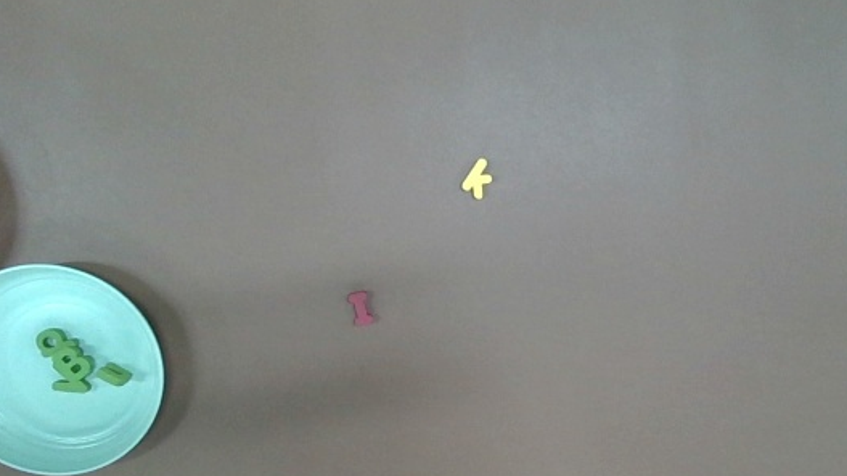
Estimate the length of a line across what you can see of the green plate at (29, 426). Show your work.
Physical size ≈ 19.7 cm
Opposite edges: (65, 267), (65, 475)
Apparent size = 475 - 267 = 208 px
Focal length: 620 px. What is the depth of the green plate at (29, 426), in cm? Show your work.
Depth = focal length · physical size / apparent size = 620 · 19.7 / 208 = 58.7 cm
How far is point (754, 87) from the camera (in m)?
0.590
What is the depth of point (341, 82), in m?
0.564
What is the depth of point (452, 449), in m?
0.627
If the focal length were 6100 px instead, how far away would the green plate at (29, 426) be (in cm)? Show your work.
Depth = focal length · physical size / apparent size = 6100 · 19.7 / 208 = 577.7 cm
